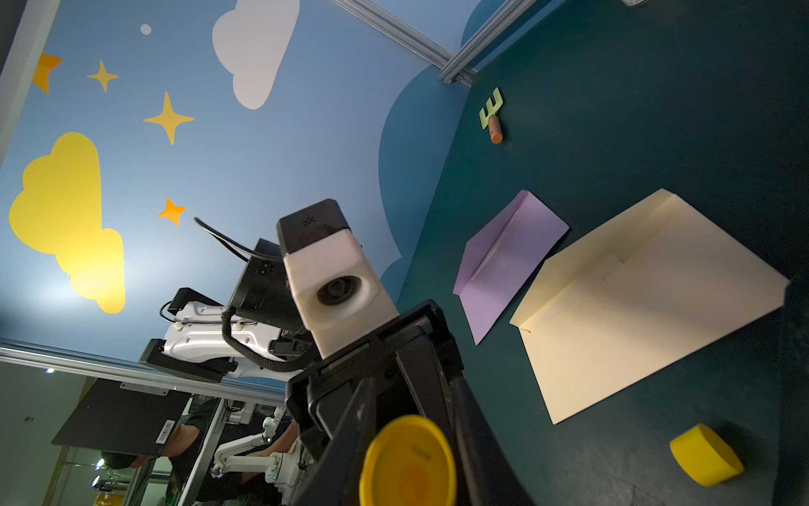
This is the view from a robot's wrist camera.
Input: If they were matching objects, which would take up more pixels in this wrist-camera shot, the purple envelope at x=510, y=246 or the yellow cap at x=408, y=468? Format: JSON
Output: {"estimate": "the yellow cap"}
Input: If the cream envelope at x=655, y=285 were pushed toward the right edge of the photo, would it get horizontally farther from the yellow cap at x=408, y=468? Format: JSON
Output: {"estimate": "yes"}
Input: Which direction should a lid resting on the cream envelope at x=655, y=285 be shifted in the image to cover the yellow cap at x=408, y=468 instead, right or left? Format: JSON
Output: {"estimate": "left"}
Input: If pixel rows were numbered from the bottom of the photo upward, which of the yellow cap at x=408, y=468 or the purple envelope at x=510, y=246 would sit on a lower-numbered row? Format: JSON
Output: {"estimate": "the yellow cap"}
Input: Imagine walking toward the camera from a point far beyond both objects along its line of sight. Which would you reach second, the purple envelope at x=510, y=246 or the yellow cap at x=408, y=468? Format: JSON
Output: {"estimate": "the yellow cap"}
